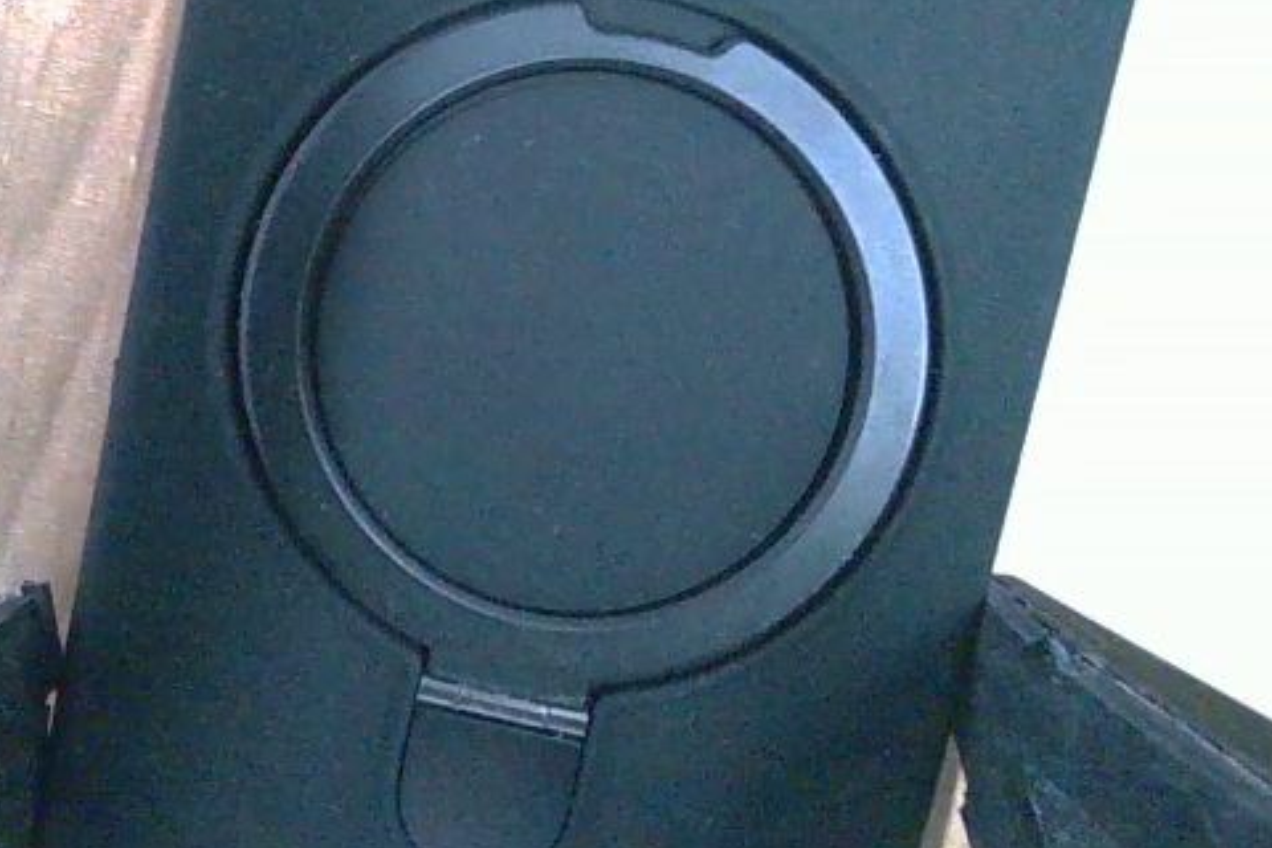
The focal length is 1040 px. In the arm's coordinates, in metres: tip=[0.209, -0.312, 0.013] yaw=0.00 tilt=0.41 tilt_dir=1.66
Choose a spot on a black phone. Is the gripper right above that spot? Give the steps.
Black phone: pixel (658, 11)
Where the gripper would land: (494, 653)
Gap right in the image: about 0.014 m
Gap up in the image: about 0.056 m
Image right, in the arm's axes = (cos(yaw), sin(yaw)) = (cos(0.00), sin(0.00)) = (1.000, 0.000)
Image up, in the arm's axes = (-sin(yaw), cos(yaw)) = (0.000, 1.000)
Move = gap right * image right + gap up * image up = 0.014 * (1.000, 0.000) + 0.056 * (0.000, 1.000) = (0.014, 0.056) m
New position = tip + move = (0.209, -0.312) + (0.014, 0.056) = (0.223, -0.256) m
Length of the move = sqrt(0.014^2 + 0.056^2) = 0.058 m
Lined up (within 0.02 m)? 0.058 >= 0.02, so no
